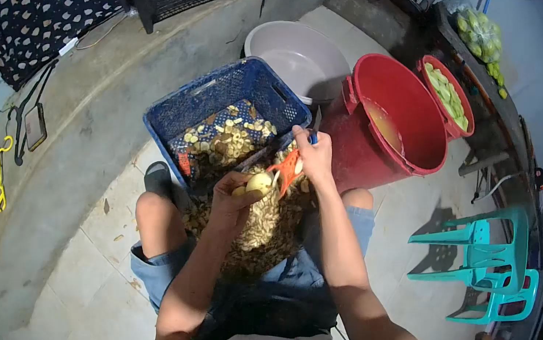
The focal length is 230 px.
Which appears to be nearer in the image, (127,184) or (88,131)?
(88,131)

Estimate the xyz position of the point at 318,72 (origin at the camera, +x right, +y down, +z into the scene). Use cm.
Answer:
(28.3, -56.4, 120.3)

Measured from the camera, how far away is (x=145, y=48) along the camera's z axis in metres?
0.531

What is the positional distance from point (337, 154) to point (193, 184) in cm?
58.9

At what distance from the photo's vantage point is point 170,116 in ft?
2.534

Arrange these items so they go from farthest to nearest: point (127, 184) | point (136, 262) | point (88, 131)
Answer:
point (127, 184) > point (88, 131) > point (136, 262)

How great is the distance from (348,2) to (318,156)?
1.728 meters

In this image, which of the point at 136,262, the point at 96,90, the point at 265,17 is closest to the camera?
the point at 136,262

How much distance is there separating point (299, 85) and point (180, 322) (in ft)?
4.022

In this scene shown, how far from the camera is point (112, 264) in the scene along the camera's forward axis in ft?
2.341

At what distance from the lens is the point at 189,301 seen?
324 mm

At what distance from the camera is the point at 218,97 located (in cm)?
90.5

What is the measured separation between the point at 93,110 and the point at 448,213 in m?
2.106

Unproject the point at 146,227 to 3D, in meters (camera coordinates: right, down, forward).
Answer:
(-0.237, 0.110, 0.372)

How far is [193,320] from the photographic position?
31.8 cm

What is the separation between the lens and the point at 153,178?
0.835 metres

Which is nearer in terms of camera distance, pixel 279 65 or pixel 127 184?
pixel 127 184

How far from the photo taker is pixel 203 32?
0.704m

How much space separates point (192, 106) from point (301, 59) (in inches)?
28.31

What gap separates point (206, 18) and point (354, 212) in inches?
30.90

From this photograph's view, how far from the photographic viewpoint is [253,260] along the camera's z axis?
0.806 m

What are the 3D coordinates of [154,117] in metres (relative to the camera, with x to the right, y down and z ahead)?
(-0.404, -0.185, 0.691)

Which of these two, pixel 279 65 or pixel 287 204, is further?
pixel 279 65
